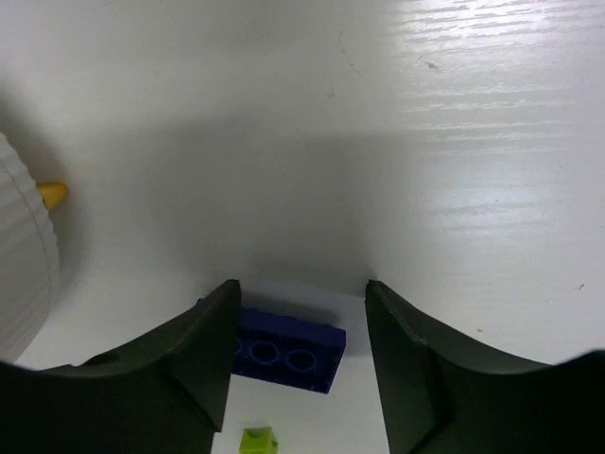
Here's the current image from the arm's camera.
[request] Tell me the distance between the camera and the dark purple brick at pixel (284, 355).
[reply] 15.5 centimetres
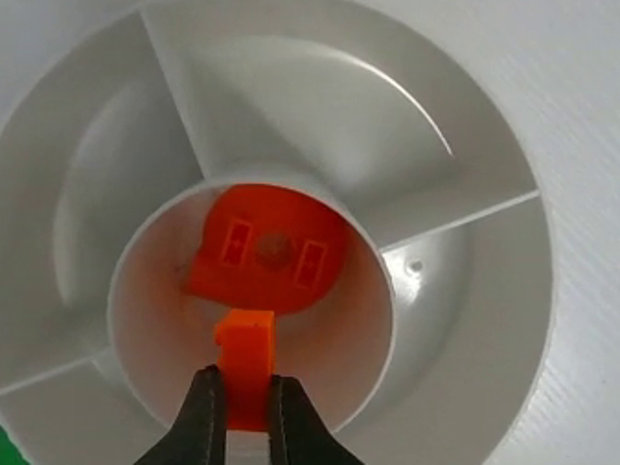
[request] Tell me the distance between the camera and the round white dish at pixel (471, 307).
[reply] 25.9 centimetres
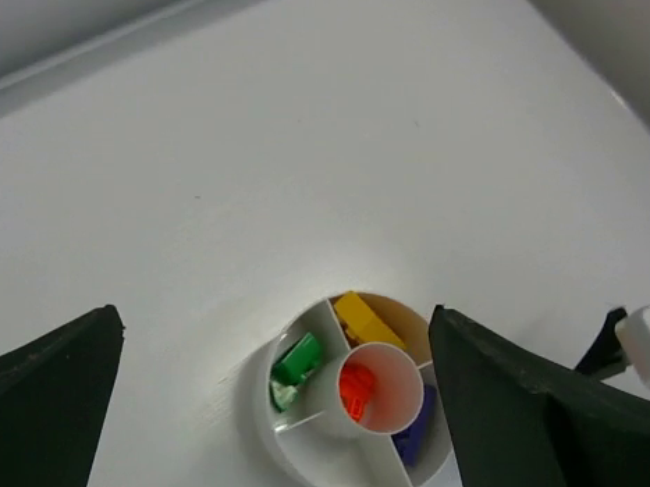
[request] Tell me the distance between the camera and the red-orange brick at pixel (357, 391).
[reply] 42.0 centimetres
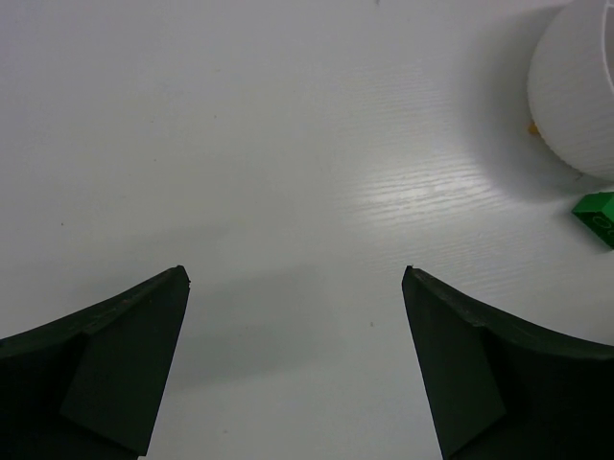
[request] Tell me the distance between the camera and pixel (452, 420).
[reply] 10.0 centimetres
